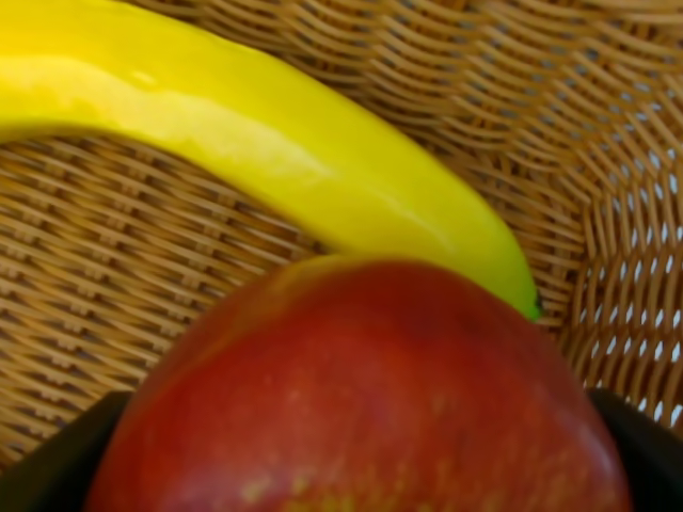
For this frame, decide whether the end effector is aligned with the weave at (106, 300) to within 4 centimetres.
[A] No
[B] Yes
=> [A]
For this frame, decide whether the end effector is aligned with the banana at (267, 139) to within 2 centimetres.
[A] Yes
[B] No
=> [B]
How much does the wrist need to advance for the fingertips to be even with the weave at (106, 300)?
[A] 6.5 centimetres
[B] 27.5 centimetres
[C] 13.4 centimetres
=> [A]
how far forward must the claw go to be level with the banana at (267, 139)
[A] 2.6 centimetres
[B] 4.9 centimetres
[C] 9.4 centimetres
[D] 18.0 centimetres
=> [B]
